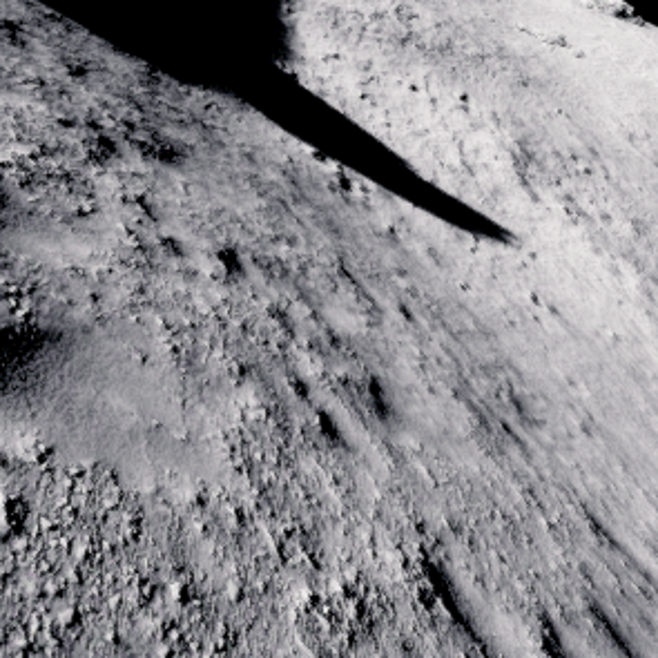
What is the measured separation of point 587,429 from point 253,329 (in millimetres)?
7438

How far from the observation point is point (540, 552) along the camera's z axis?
22.0ft

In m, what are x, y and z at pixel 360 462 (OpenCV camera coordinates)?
(0.18, 0.95, 5.58)

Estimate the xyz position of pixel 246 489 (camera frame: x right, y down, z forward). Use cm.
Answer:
(-50, 89, 417)

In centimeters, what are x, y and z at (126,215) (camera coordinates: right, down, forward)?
(-186, -105, 622)

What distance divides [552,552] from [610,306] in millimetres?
15701

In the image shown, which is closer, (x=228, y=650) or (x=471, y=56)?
(x=228, y=650)

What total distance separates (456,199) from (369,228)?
8400 mm

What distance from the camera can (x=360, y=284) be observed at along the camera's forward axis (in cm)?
1041

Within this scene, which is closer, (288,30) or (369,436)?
(369,436)

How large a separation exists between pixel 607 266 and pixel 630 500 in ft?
52.2

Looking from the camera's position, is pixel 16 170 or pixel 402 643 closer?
pixel 402 643

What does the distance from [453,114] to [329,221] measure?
61.7ft

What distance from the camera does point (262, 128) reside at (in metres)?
15.7

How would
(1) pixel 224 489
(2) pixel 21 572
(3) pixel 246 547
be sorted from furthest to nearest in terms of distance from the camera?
(1) pixel 224 489, (3) pixel 246 547, (2) pixel 21 572

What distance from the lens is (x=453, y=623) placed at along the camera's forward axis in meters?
4.69

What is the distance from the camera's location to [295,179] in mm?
13783

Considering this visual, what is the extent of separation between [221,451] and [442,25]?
136 feet

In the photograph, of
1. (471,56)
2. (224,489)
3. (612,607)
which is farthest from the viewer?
(471,56)

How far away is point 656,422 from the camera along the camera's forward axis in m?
15.0

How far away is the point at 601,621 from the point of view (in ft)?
20.9

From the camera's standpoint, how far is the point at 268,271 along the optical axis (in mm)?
7927

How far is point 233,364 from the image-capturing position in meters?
5.36
